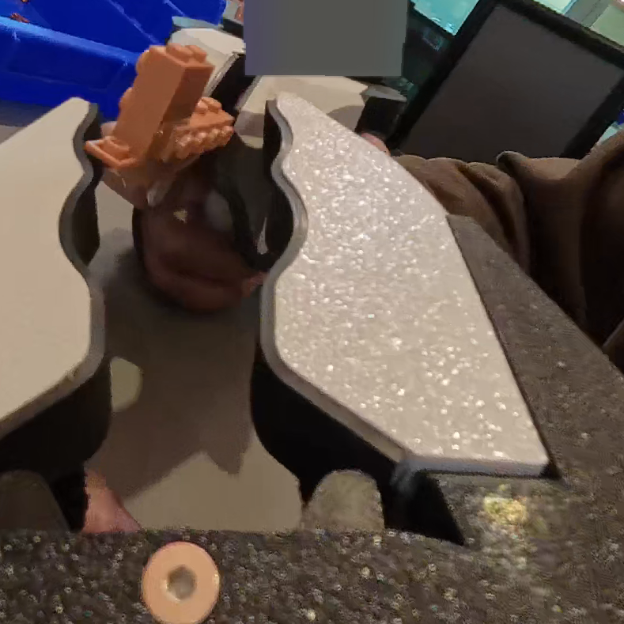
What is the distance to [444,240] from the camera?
0.309 feet

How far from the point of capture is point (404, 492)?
73 millimetres

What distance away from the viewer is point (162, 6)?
386 millimetres

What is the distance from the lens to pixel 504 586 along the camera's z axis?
60 millimetres

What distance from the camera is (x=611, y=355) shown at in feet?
1.260

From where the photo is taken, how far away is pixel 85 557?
0.181ft
